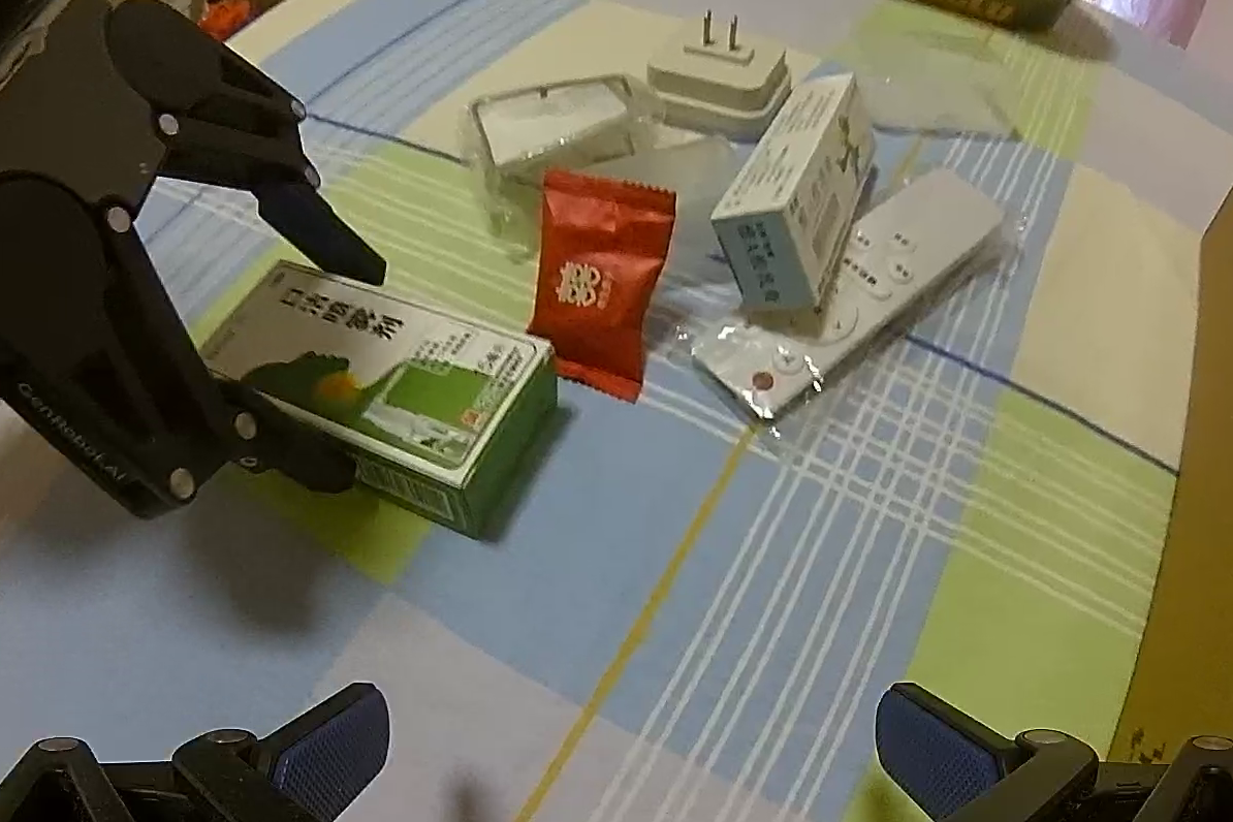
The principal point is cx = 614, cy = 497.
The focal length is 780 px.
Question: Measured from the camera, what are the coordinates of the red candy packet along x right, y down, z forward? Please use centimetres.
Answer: [-0.6, -8.8, 24.2]

